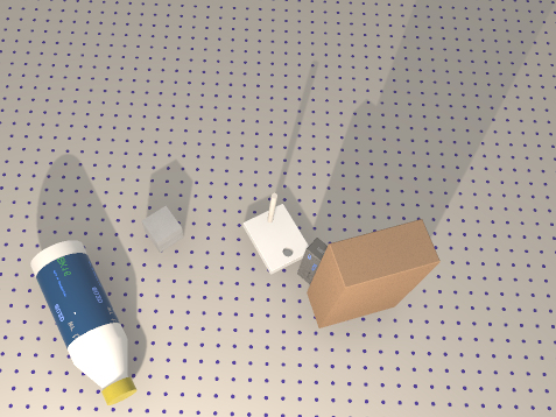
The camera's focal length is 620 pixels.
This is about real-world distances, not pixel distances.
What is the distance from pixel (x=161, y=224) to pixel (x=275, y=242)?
~12 cm

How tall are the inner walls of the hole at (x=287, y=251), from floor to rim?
~1 cm

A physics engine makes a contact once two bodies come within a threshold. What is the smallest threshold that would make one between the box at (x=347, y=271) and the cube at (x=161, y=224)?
~14 cm

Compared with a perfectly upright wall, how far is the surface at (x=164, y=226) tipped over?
~90 degrees

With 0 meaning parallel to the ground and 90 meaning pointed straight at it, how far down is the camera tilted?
~66 degrees

